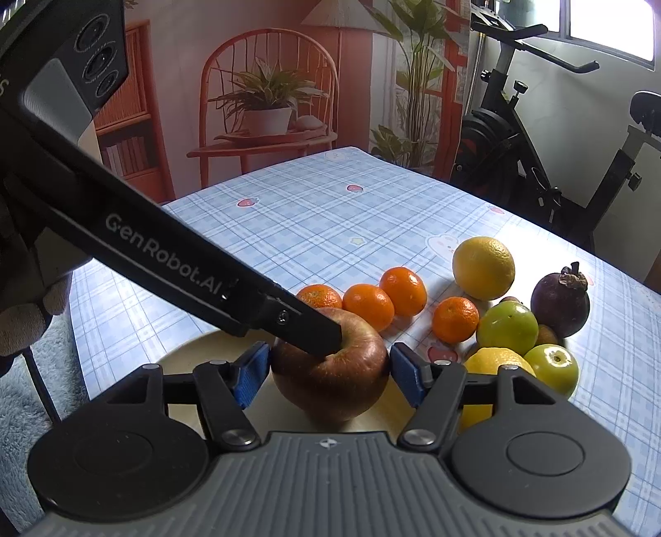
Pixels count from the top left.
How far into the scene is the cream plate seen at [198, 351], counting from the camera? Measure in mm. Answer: The camera sees the cream plate seen at [198, 351] at a depth of 185 millimetres.
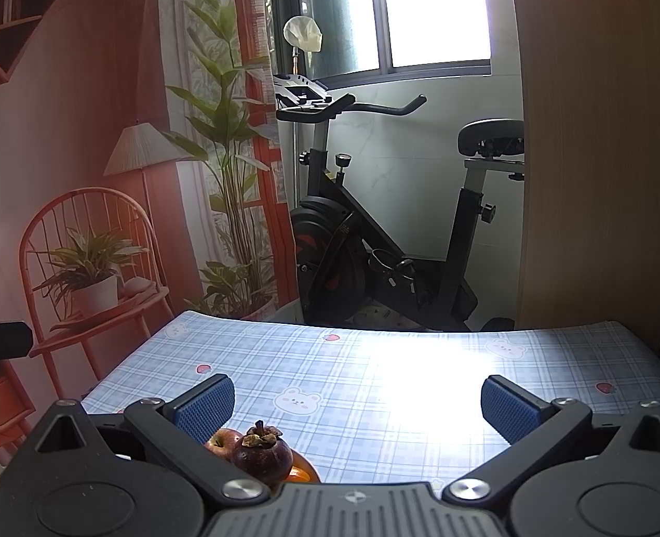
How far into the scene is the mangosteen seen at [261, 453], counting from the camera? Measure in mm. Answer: The camera sees the mangosteen seen at [261, 453] at a depth of 311 millimetres.
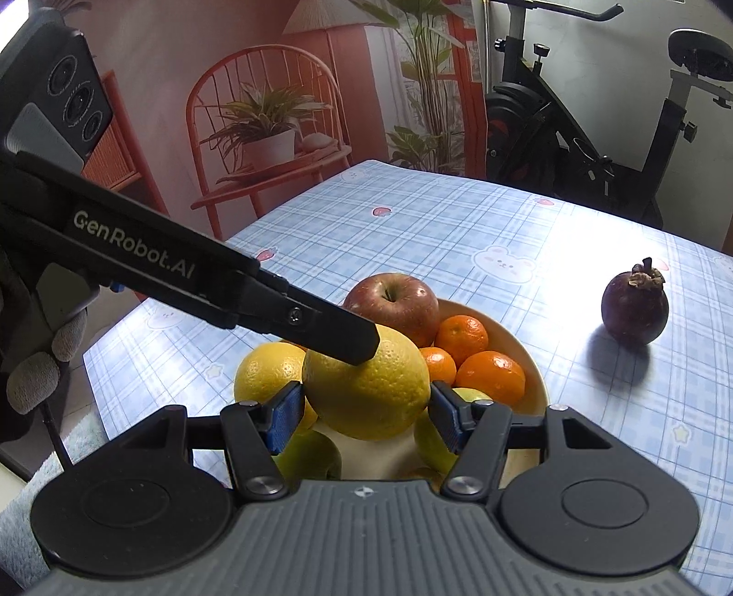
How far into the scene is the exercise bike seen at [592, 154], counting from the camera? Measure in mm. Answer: The camera sees the exercise bike seen at [592, 154] at a depth of 649 millimetres.
